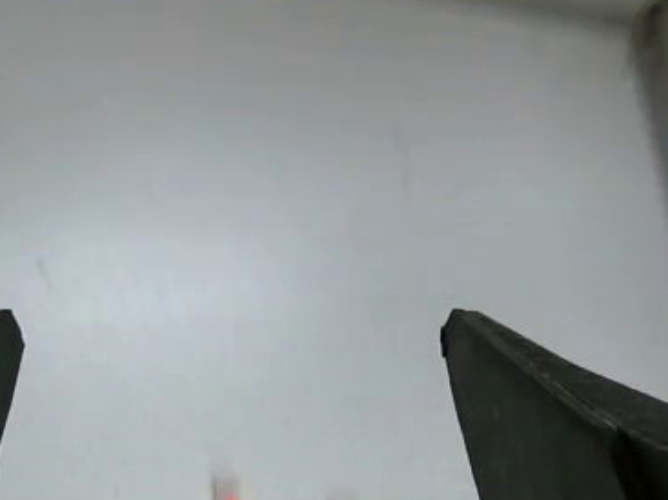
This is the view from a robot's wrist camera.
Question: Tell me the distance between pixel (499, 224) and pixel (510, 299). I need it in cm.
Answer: 5.5 cm

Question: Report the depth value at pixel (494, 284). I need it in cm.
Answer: 51.6 cm

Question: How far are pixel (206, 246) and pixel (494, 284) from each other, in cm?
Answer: 21.4 cm

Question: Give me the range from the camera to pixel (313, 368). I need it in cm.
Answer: 43.1 cm

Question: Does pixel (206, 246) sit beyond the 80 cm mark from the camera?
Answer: nope

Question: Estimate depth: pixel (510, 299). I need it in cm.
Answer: 52.0 cm

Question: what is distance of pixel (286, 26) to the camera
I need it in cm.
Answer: 48.7 cm

